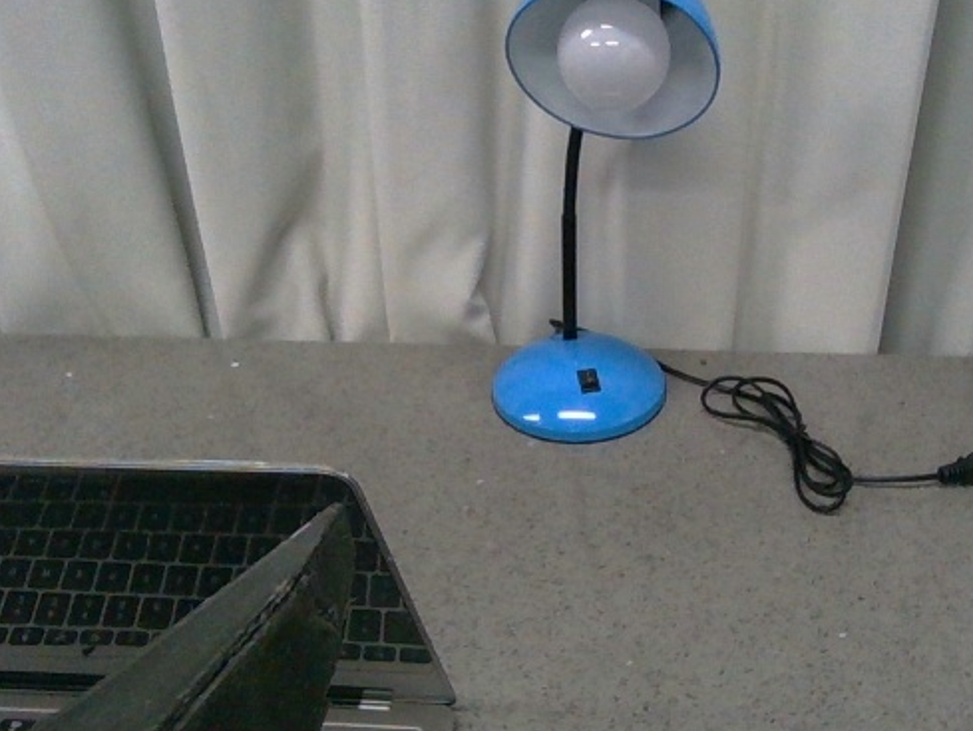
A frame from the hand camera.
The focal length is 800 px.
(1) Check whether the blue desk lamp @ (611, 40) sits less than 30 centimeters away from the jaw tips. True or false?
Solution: false
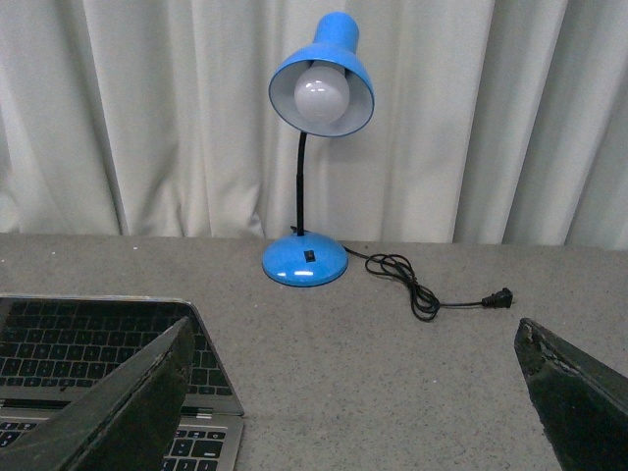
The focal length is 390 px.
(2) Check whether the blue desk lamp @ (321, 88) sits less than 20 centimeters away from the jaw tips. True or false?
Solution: false
